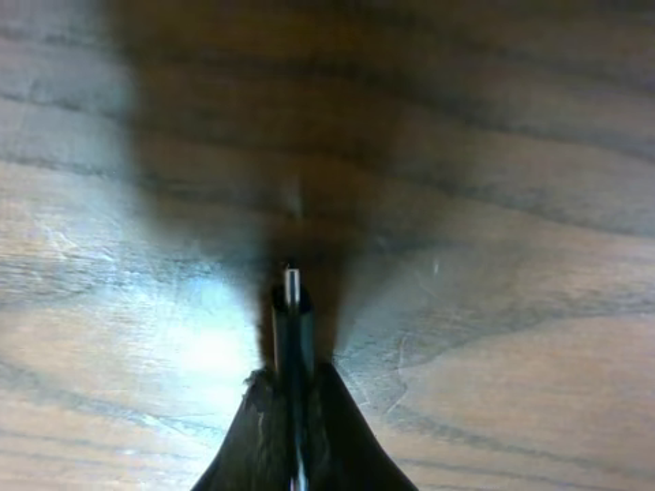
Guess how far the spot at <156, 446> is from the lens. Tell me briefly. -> Looking through the camera, the spot at <156, 446> is about 0.120 meters away.
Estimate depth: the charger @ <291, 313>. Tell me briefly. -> Measured from the camera, the charger @ <291, 313> is 0.081 meters away.
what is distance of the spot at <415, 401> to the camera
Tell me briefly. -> In camera coordinates, the spot at <415, 401> has a depth of 0.110 meters.
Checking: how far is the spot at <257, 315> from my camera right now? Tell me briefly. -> Seen from the camera, the spot at <257, 315> lies at a depth of 0.088 meters.
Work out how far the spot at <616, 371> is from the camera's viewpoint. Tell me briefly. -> In this image, the depth of the spot at <616, 371> is roughly 0.105 meters.
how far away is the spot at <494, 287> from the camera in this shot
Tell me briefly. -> The range from the camera to the spot at <494, 287> is 0.087 meters.
